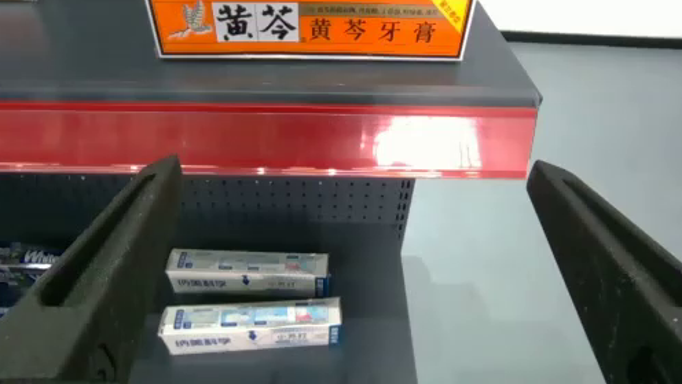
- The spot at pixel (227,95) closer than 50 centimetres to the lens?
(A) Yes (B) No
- (A) Yes
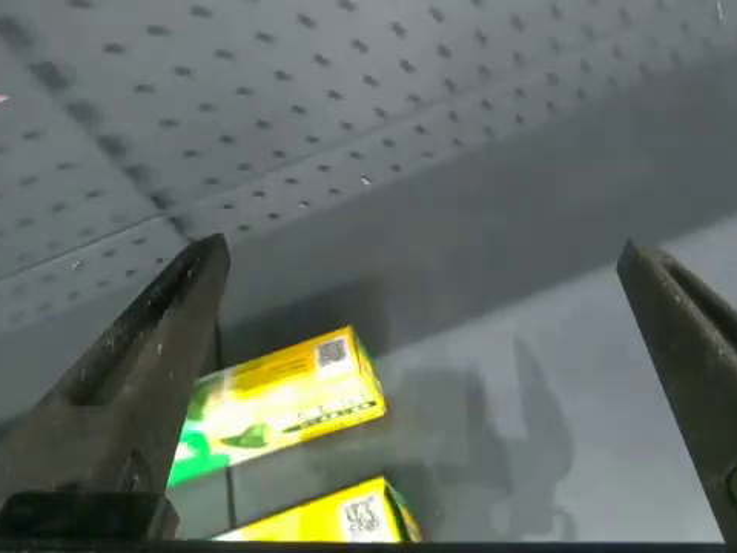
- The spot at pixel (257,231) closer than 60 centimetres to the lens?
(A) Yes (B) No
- (A) Yes
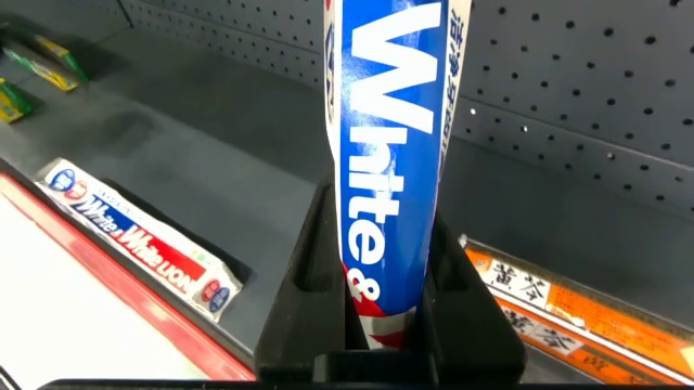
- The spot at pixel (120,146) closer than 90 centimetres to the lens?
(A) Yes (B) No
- (A) Yes
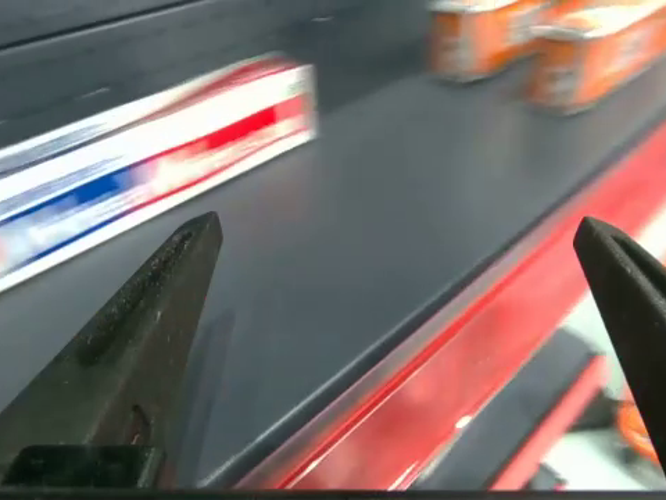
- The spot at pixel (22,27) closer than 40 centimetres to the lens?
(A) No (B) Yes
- (B) Yes
